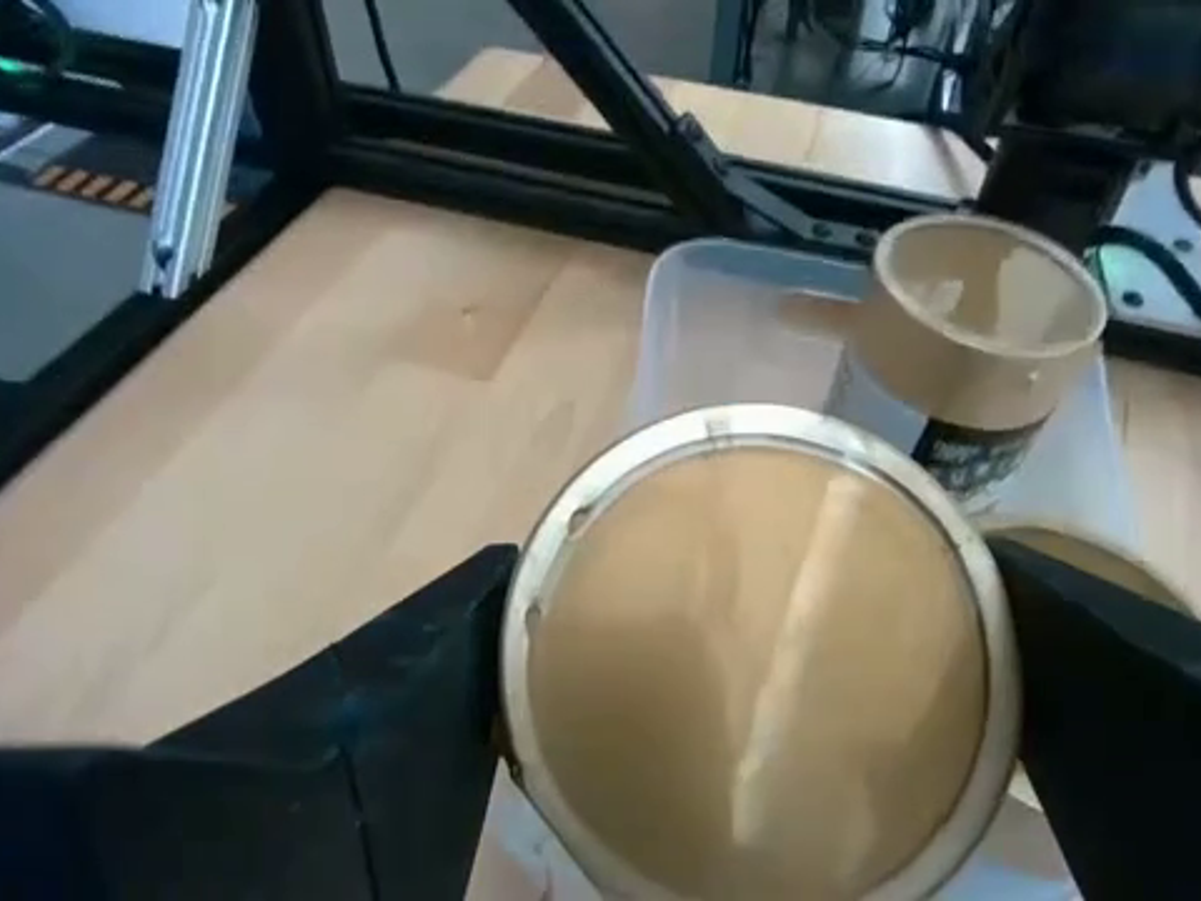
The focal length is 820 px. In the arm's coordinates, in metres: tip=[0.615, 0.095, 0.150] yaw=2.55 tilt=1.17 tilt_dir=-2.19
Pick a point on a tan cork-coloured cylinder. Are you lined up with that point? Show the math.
Tan cork-coloured cylinder: at (751, 656)
Where the gripper would land if lowered vertically: (741, 590)
Gap right in the image ≈ -0.001 m
Gap up in the image ≈ -0.016 m
Image right, in the arm's axes = (cos(yaw), sin(yaw)) = (cos(2.55), sin(2.55)) = (-0.830, 0.558)
Image up, in the arm's axes = (-sin(yaw), cos(yaw)) = (-0.558, -0.830)
Move = gap right × image right + gap up × image up = -0.001 × (-0.830, 0.558) + (-0.016) × (-0.558, -0.830) = (0.010, 0.013) m
New position = tip + move = (0.615, 0.095) + (0.010, 0.013) = (0.625, 0.108) m
Distance to move = √(0.010² + 0.013²) = 0.016 m
Lined up (within 0.02 m)? 0.016 < 0.02, so yes
